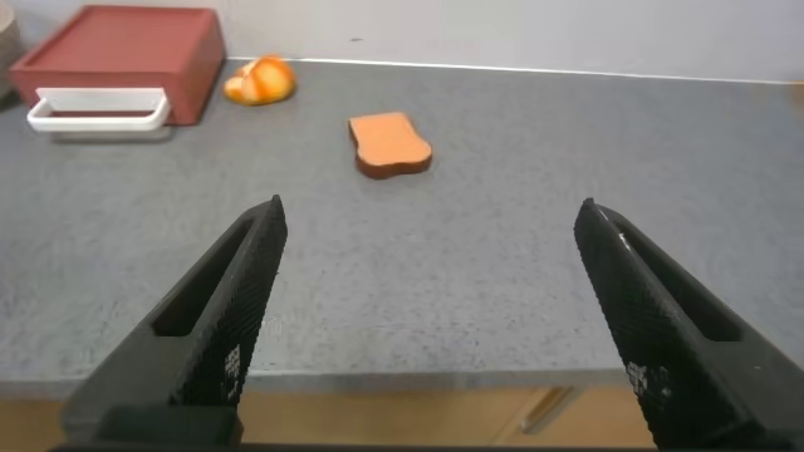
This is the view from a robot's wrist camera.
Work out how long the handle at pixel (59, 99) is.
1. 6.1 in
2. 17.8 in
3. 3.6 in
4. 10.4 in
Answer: 1.
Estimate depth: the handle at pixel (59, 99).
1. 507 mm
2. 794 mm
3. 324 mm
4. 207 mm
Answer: 1.
